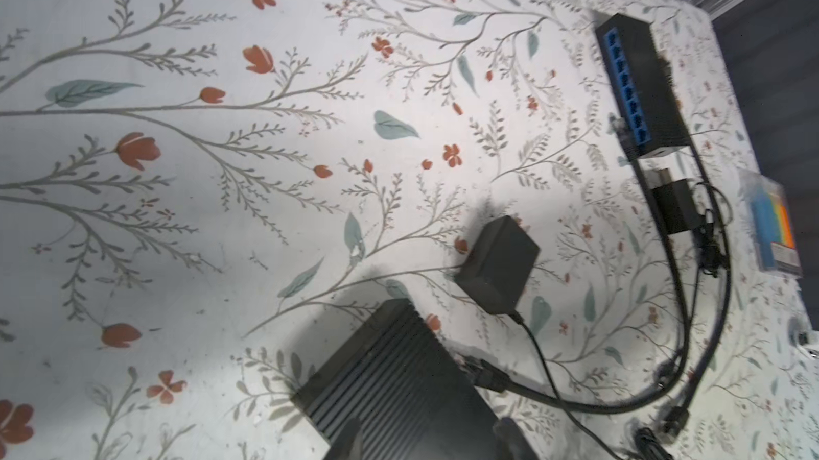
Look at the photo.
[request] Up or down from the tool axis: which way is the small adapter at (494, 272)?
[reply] down
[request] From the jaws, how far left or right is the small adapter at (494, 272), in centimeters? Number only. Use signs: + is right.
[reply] +4.2
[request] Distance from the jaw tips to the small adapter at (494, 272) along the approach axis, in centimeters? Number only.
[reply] 11.5
